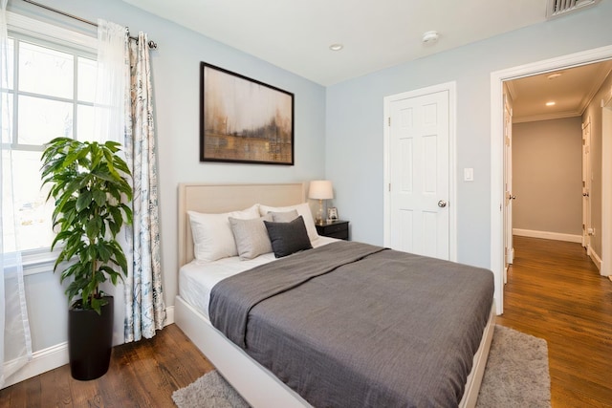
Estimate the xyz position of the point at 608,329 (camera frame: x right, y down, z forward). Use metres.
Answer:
(2.51, 1.04, 2.36)

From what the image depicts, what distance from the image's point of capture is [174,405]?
5.20 feet

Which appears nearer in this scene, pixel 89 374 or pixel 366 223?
pixel 89 374

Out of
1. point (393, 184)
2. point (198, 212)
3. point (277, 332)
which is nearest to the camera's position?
point (277, 332)

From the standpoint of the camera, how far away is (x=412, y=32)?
2.62m

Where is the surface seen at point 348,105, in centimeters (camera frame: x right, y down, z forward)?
(57, -132, 382)

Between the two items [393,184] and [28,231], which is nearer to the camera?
[28,231]

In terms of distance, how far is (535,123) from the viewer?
5875 millimetres

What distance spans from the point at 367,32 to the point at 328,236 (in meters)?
2.24

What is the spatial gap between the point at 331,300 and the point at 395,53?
2.72m

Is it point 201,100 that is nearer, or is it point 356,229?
point 201,100

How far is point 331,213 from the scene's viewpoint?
12.9ft

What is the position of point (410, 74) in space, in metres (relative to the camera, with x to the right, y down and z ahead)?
(1.19, -1.47, 3.23)

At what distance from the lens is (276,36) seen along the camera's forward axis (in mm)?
2697

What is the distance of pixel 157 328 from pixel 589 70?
537 cm

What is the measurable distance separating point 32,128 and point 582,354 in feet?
13.4

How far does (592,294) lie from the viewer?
9.96ft

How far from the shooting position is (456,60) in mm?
2910

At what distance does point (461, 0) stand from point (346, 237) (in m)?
2.70

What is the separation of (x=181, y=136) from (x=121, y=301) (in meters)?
1.43

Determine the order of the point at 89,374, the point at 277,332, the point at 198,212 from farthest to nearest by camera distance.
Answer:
1. the point at 198,212
2. the point at 89,374
3. the point at 277,332

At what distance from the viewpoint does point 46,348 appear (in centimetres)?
189

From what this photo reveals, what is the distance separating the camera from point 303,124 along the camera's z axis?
12.4 ft
